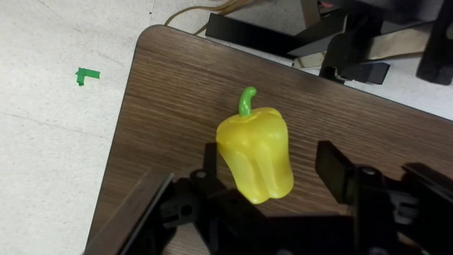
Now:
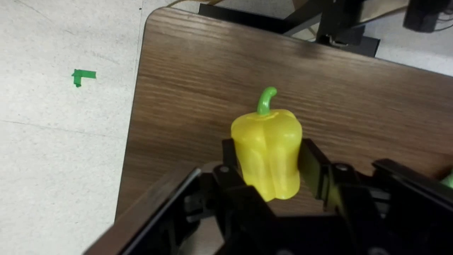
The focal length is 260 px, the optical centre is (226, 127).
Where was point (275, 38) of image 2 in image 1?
[275, 67]
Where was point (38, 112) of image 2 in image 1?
[38, 107]
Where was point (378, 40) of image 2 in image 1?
[388, 66]
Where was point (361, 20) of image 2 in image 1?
[370, 57]
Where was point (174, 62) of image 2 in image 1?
[164, 84]
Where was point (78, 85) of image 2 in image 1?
[81, 83]
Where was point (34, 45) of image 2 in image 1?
[41, 41]
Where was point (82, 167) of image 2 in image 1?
[76, 167]
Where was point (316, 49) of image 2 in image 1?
[319, 83]
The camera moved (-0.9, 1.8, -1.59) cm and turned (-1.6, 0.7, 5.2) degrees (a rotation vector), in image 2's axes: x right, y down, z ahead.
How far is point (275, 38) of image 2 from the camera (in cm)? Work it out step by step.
Same point in image 1: (275, 67)
Lens distortion: small
Without the rotation = (275, 67) rotated by (1.6, -0.7, -5.2) degrees = (266, 55)
Shift in y = 55 − 38 = 17 px
Pixels from centre = 55 − 127 = -72 px
Depth = (focal length × move down − pixels from centre × move ahead) / shift = (260 × 1.8 − (-72) × (-1.59)) / 17 = (468 − 114.48) / 17 = 353.52 / 17 = 20.8 cm
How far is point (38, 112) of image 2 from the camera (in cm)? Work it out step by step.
Same point in image 1: (38, 107)
Lens distortion: small
Without the rotation = (38, 107) rotated by (1.6, -0.7, -5.2) degrees = (31, 117)
Shift in x = 31 − 38 = -7 px, too small to triangulate
Estimated depth ≈ 84.9 cm
